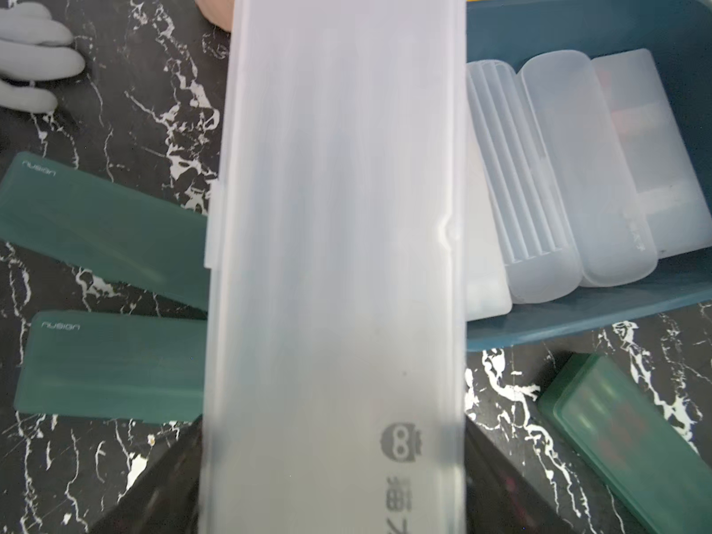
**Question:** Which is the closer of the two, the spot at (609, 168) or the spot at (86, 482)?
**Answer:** spot at (86, 482)

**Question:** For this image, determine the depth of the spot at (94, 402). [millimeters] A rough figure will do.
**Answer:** 202

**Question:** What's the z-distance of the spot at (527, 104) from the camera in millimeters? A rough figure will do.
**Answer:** 297

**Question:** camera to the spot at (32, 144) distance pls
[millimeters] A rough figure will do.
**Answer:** 241

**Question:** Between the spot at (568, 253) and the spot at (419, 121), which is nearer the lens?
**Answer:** spot at (419, 121)

